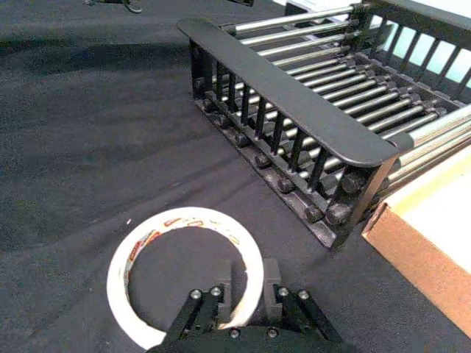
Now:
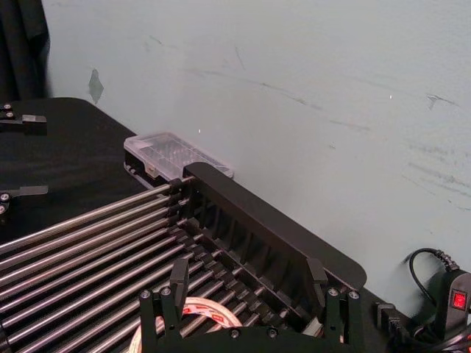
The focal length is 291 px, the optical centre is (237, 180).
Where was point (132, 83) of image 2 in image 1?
out of view
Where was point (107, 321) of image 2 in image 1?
hidden
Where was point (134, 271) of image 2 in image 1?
[320, 79]
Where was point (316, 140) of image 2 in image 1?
out of view
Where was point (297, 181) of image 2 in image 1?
out of view
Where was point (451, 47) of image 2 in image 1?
out of view
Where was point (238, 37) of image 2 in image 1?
out of view
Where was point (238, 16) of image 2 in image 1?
out of view
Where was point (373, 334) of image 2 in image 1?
out of view
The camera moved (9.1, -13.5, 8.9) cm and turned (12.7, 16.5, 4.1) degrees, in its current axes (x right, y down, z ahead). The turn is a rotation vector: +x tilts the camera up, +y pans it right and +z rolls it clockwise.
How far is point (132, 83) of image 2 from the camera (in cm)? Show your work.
Same point in image 1: out of view, so can't triangulate
Estimated depth ≈ 55.4 cm
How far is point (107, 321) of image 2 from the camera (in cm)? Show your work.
Same point in image 1: hidden, so can't triangulate
Estimated depth ≈ 24.4 cm
